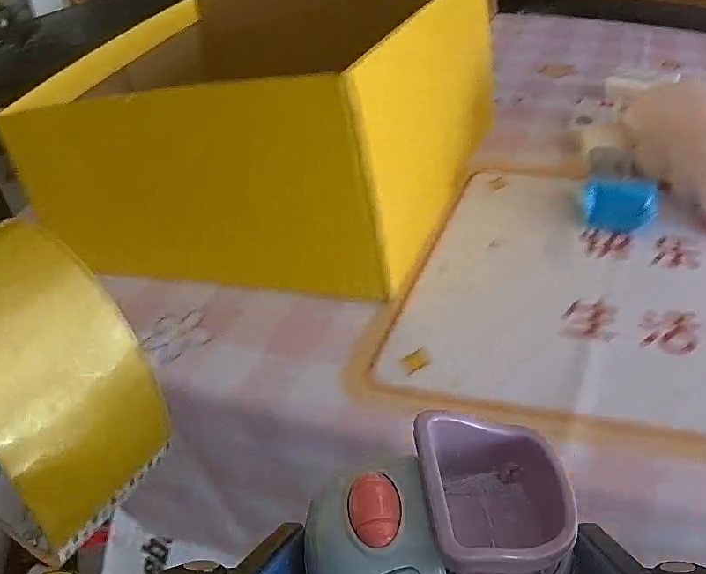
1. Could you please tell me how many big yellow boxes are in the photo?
There is one big yellow box.
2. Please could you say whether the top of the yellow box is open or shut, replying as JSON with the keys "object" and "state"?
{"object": "yellow box", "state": "open"}
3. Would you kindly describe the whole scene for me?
A yellow box stands on a table covered with a pink and white checked cloth that has Chinese characters printed on it. A toy with a purple tray-like part is at the bottom edge, and a shiny yellow roll is on the left. Towards the right there is a small bright blue item near a blurry, skin-coloured shape.
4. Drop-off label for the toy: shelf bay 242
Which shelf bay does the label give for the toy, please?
Shelf bay 242
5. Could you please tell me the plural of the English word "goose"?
Geese
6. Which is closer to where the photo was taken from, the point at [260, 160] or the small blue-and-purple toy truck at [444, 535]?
The small blue-and-purple toy truck at [444, 535].
